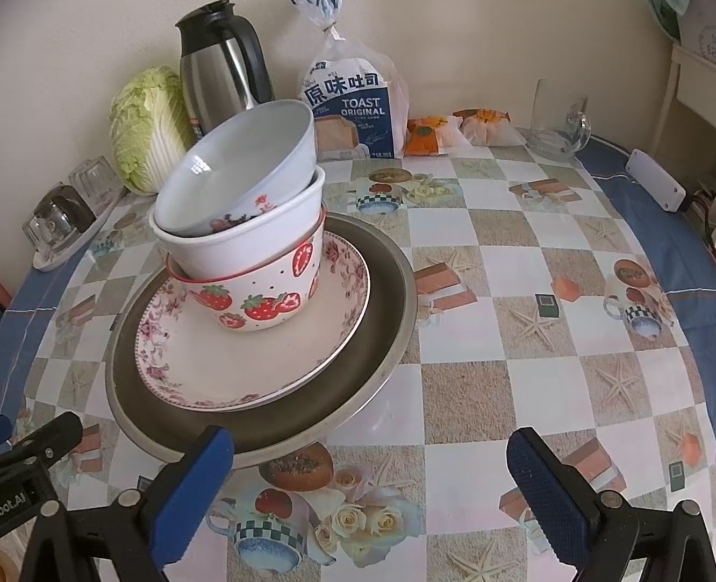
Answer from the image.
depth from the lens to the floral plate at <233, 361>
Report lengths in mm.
In camera coordinates, the floral plate at <233, 361> has a depth of 228 millimeters.
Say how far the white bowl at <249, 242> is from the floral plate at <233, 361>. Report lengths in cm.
From the white bowl at <249, 242> to the floral plate at <233, 361> it is 10.4 centimeters.
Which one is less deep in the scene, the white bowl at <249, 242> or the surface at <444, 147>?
The nearer to the camera, of the white bowl at <249, 242> and the surface at <444, 147>, is the white bowl at <249, 242>.
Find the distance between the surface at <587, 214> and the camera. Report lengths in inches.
Relative to the camera, the surface at <587, 214> sits at a depth of 13.1 inches.
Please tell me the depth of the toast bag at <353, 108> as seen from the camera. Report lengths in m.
Measured from the camera, the toast bag at <353, 108> is 0.376 meters away.
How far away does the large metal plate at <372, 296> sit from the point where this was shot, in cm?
The large metal plate at <372, 296> is at a depth of 21.7 centimeters.
